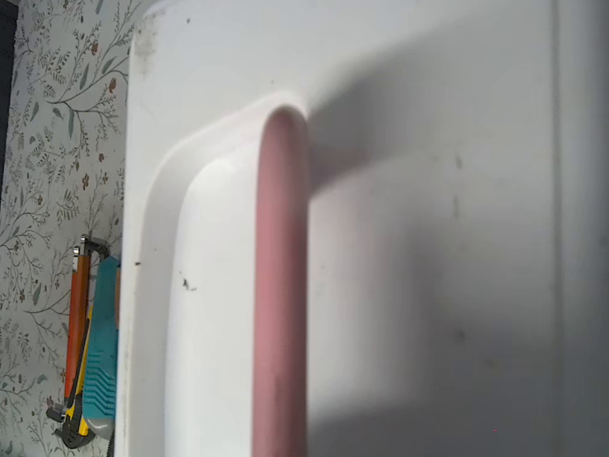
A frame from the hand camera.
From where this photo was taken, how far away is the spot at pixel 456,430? 2.9 inches
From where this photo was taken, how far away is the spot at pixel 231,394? 4.2 inches
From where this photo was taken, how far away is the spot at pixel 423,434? 3.0 inches
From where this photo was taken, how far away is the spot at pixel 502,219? 3.0 inches
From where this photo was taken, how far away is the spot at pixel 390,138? 3.5 inches
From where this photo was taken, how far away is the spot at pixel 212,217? 4.9 inches
